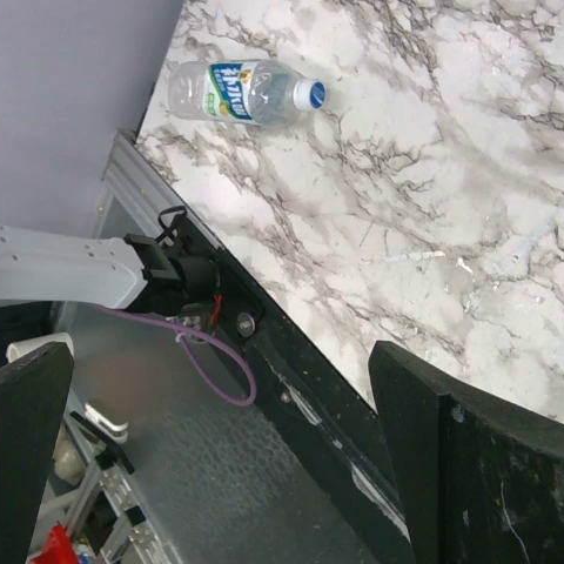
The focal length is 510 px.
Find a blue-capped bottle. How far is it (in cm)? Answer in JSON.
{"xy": [253, 93], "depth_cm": 51.0}
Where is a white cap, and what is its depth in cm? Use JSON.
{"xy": [308, 91], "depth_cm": 48.6}
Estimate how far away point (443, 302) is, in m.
0.462
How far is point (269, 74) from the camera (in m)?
0.504
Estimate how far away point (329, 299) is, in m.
0.550
